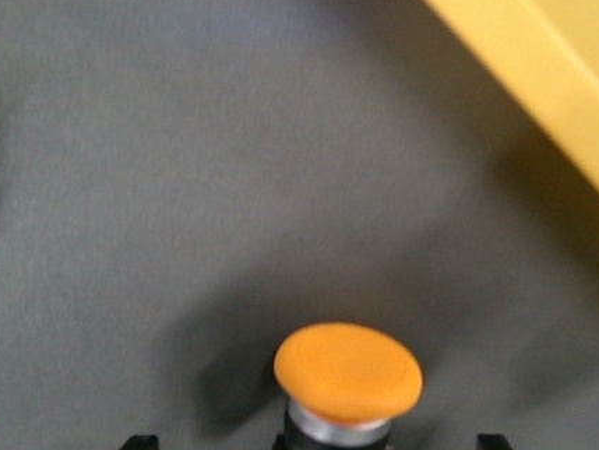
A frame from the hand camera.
Who's closer to the camera, pixel (x=568, y=53) or pixel (x=518, y=126)?
Pixel (x=568, y=53)

How far into the scene is pixel (x=17, y=429), counting from the camera (inches)?
6.2 inches

What's the depth of pixel (x=198, y=104) in this frame (inches)?
5.5 inches

